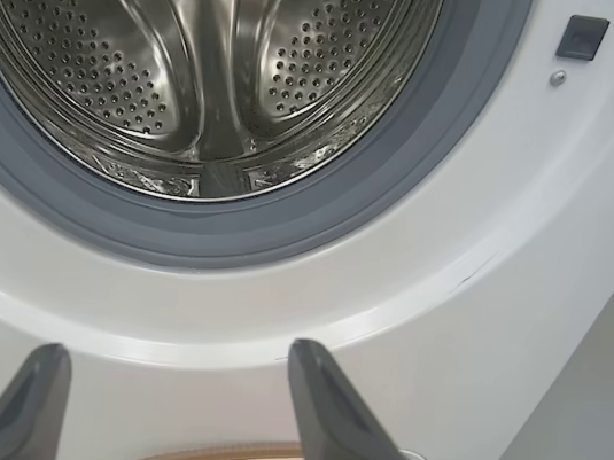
what is distance of point (469,130) to the camera
Report lengths in centimeters. Roughly is fine. Tell me briefly. Answer: About 37 centimeters.
What's the depth of point (134,350) in this frame? Report lengths in centimeters. Roughly is fine. Tell me briefly. Answer: About 42 centimeters.
What distance is point (546,228) from the camera at? Report lengths in centimeters. Roughly is fine. Tell me briefly. Answer: Depth: 40 centimeters.
Measure how far point (526,397) and point (90,226) are from each other. Report lengths in centimeters. Roughly is fine. Answer in a sentence. Answer: My estimate is 35 centimeters.
Okay, point (90,226) versus point (526,397): which one's closer to the camera? Answer in a sentence. Answer: Point (90,226) is the nearer one.
Could you work out the distance between point (134,350) and point (546,228)? Report lengths in centimeters. Roughly is fine. Tell me briefly. Answer: Roughly 30 centimeters.
closer one? point (425,402) / point (144,275)
Answer in a sentence. Answer: I'd say point (144,275).
How much is the distance from point (425,402) to point (469,130)? Report lengths in centimeters. Roughly is fine. Tell me briefly. Answer: Approximately 22 centimeters.
